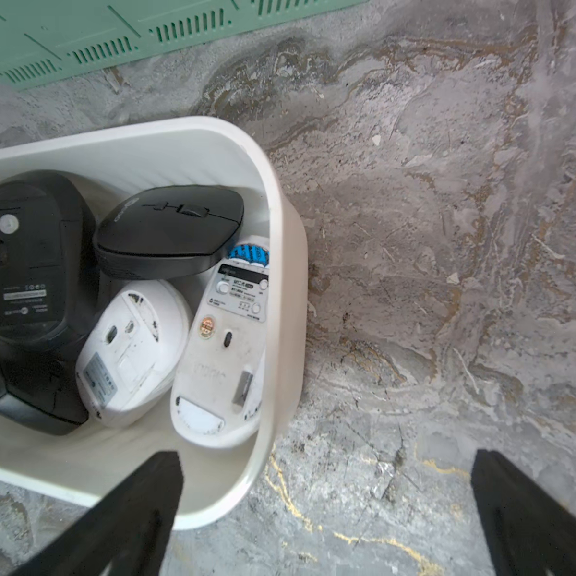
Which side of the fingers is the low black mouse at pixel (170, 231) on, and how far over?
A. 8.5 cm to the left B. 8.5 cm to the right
A
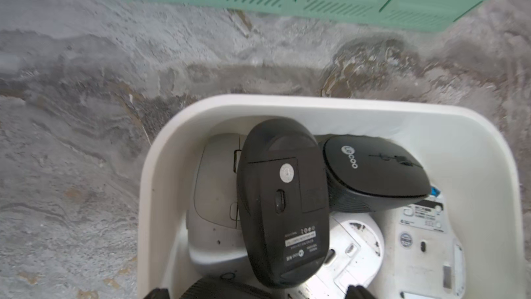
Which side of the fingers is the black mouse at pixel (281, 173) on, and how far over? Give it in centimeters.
1.3 cm to the right
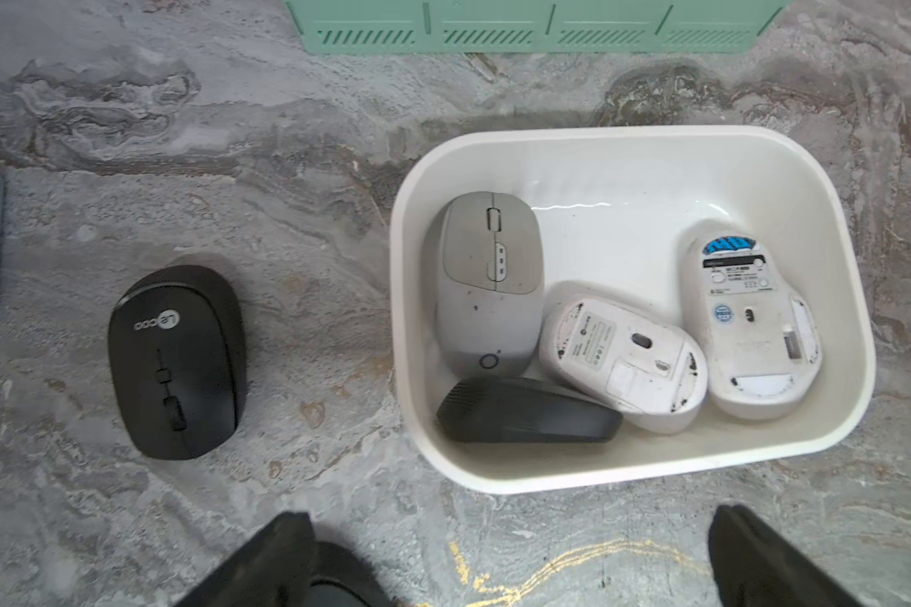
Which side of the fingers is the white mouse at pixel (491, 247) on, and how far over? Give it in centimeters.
1.1 cm to the left
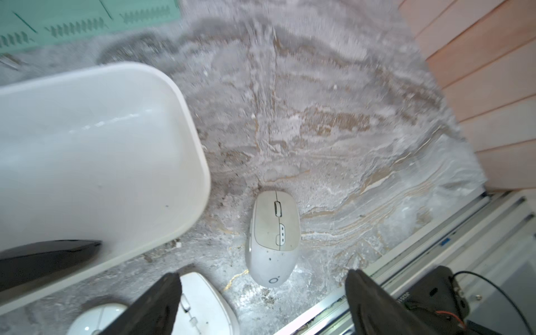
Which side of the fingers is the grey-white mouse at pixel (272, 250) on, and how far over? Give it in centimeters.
1.0 cm to the right
